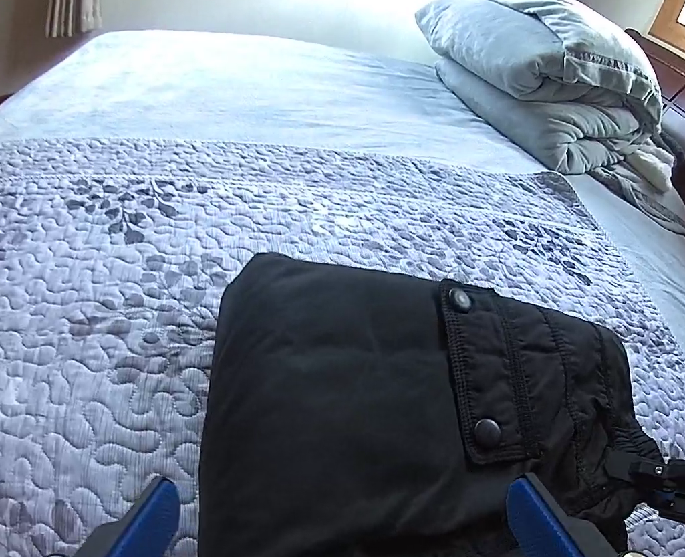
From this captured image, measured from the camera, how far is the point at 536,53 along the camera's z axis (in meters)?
0.820

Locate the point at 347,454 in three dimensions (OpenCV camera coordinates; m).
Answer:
(0.003, 0.085, 0.186)

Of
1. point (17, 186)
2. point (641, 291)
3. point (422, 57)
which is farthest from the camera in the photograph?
point (422, 57)

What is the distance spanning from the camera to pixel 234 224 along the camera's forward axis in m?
0.462

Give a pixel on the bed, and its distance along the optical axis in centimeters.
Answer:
(90, 280), 33.9 centimeters

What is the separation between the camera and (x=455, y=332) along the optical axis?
235 millimetres

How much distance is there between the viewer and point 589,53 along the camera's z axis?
2.549ft

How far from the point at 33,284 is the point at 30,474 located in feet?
0.651

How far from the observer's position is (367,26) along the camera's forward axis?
68.29 inches

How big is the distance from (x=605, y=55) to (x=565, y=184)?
0.444 m

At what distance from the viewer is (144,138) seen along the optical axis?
60.3 centimetres

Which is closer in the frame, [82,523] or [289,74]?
[82,523]

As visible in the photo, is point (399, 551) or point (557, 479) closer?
point (399, 551)

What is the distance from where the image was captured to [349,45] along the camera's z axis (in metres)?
1.783

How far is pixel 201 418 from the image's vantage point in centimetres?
26.8

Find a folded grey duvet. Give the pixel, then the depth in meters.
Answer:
[551,86], 0.889 meters

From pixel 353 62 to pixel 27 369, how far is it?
4.110ft

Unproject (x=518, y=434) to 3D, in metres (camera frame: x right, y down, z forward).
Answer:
(0.102, 0.086, 0.208)

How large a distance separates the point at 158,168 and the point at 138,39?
915 millimetres
